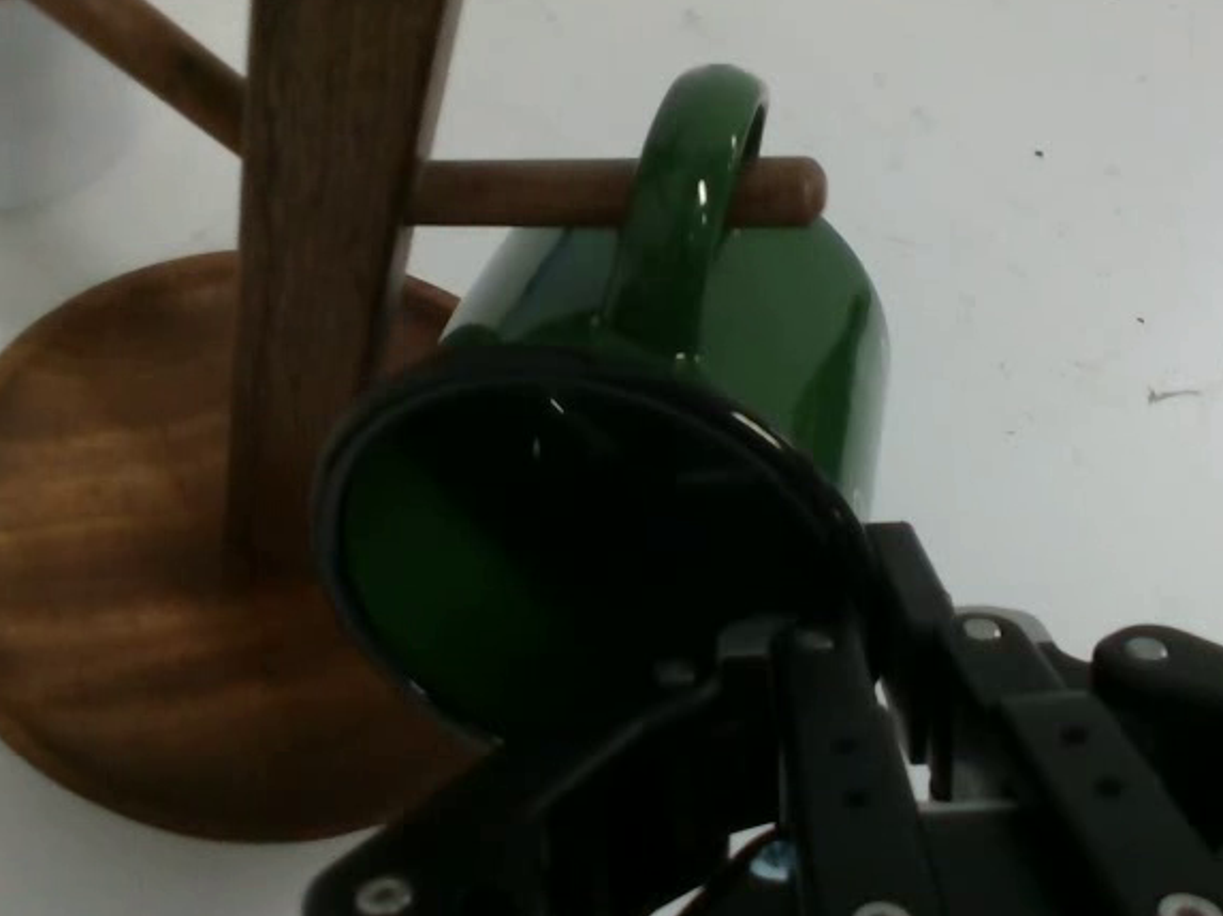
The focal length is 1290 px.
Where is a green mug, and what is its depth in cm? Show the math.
Pixel: (622, 468)
Endpoints: (399, 678), (855, 256)
Span in the image = √((855 - 399)² + (678 - 256)²) = 621 px
Physical span ≈ 10.3 cm
Distance = focal length · physical span / span in the image = 1290 · 10.3 / 621 = 21.4 cm
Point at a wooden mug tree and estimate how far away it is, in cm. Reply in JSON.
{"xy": [156, 650], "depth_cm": 25.7}
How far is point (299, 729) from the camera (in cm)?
25.8
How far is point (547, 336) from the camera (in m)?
0.167
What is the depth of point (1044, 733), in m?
0.118
